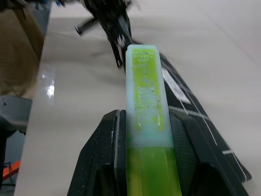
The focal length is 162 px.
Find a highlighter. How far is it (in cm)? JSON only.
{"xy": [143, 98], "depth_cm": 9.6}
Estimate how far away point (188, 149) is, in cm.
6.4
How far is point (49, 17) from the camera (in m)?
0.387
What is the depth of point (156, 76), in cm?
10.5
